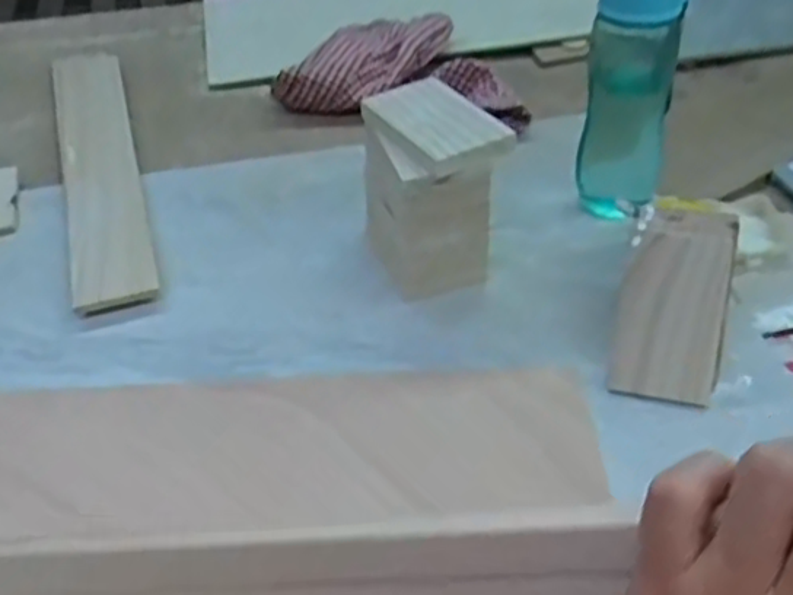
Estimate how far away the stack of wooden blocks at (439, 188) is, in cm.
74.8
